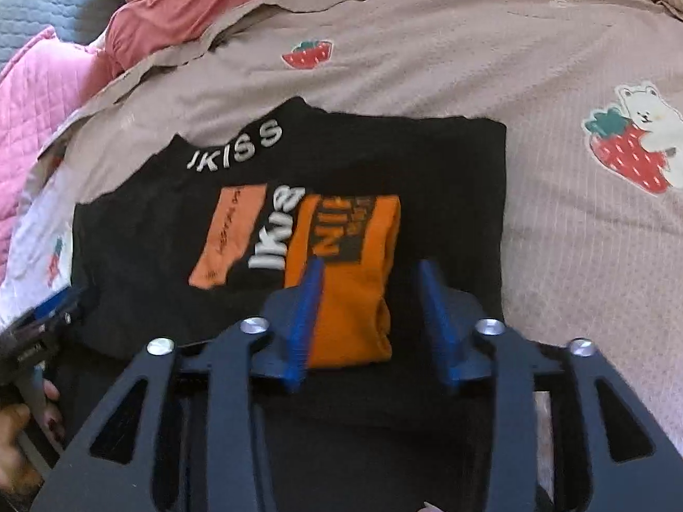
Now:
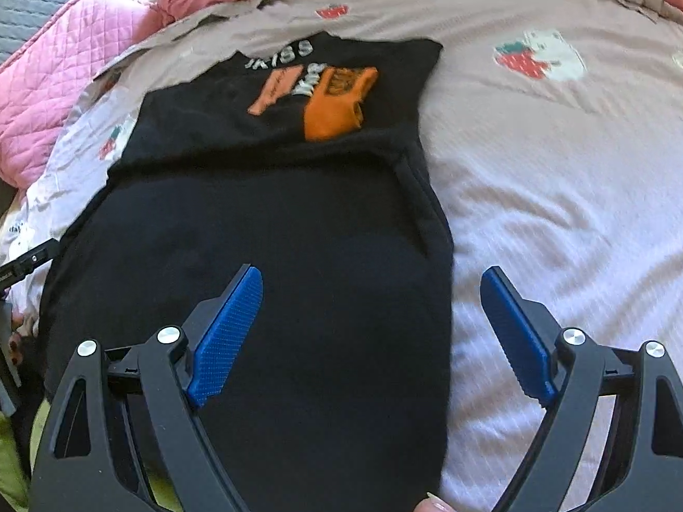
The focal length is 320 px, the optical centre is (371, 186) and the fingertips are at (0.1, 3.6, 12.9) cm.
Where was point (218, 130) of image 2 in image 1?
[154, 322]
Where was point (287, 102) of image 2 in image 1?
[244, 283]
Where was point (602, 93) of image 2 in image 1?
out of view
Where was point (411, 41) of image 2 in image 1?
[444, 120]
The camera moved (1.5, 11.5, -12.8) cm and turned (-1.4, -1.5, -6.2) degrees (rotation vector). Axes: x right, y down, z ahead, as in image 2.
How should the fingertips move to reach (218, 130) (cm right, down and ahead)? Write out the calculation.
In image 1: (154, 322)
Lens distortion: too large to triangulate
Depth by eye ≈ 27.8 cm
Right of the camera ≈ -14.6 cm
Down from the camera ≈ -5.3 cm
From the fingertips = (right, down, depth) - fingertips = (-14.6, -5.3, 27.8) - (0.1, 3.6, 12.9) = (-14.7, -8.9, 14.9) cm
Between the fingers? no
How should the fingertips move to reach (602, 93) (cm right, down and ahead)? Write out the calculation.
In image 1: out of view, so can't triangulate
Depth by eye ≈ 22.4 cm
Right of the camera ≈ 20.8 cm
Down from the camera ≈ -8.4 cm
From the fingertips = (right, down, depth) - fingertips = (20.8, -8.4, 22.4) - (0.1, 3.6, 12.9) = (20.7, -12.0, 9.5) cm
Between the fingers? no
